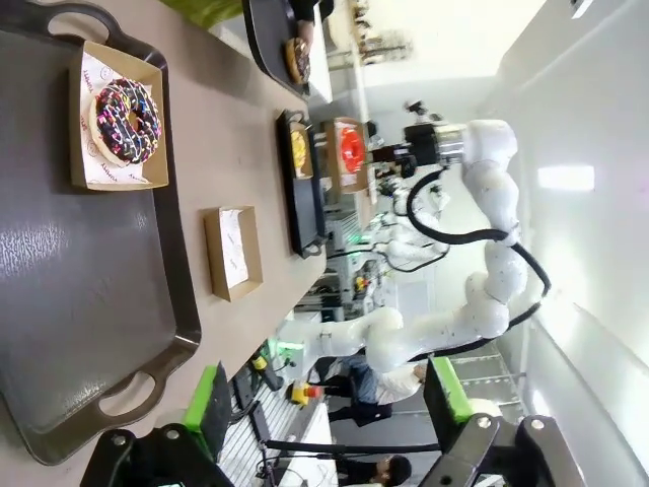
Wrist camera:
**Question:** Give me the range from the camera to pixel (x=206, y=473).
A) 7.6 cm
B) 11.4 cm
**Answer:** A) 7.6 cm

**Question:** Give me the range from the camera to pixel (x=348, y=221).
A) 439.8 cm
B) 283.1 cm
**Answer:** B) 283.1 cm

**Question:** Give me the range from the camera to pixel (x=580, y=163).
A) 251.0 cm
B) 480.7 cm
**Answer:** A) 251.0 cm

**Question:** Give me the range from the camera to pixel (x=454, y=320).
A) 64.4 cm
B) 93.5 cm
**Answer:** B) 93.5 cm

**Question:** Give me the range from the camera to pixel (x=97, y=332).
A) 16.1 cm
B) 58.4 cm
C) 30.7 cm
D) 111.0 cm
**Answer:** C) 30.7 cm

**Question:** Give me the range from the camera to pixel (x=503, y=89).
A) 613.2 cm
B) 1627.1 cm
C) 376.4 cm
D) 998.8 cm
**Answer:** C) 376.4 cm

